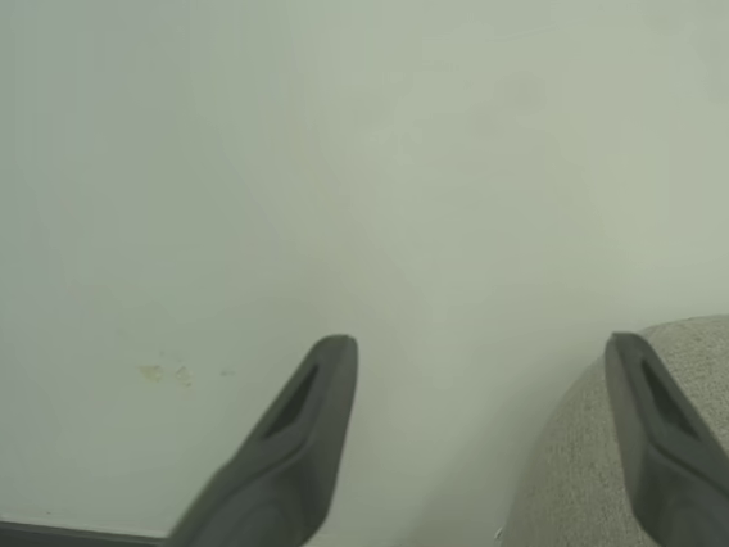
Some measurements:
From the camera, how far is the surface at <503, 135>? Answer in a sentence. The depth is 13.0 in.
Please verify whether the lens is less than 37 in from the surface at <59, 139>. Yep.
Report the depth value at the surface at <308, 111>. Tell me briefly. Around 13.7 in.
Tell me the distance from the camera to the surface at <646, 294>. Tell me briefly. Close to 13.7 in.
